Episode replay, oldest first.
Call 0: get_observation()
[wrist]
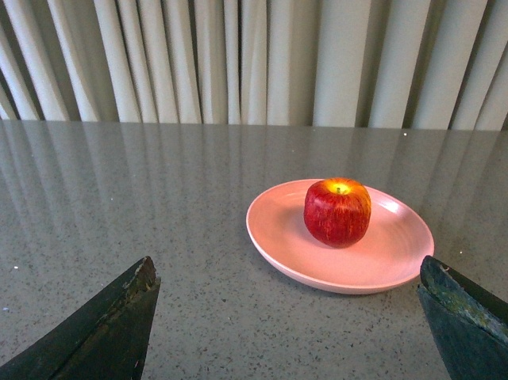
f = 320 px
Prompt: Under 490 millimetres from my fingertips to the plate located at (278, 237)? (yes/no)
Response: Yes.

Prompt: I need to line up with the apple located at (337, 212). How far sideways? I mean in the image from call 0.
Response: 71 millimetres to the right.

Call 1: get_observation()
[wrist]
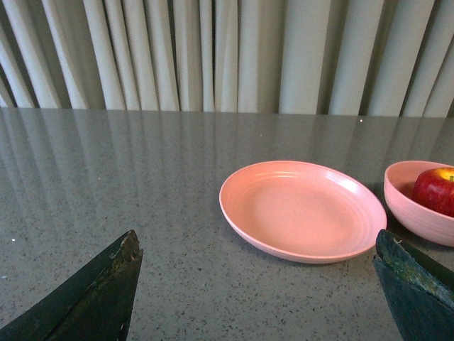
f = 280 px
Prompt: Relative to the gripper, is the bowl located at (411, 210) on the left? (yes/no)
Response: No.

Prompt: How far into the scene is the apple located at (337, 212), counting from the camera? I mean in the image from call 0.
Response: ~302 millimetres.

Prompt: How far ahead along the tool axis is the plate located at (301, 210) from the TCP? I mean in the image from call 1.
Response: ~213 millimetres.

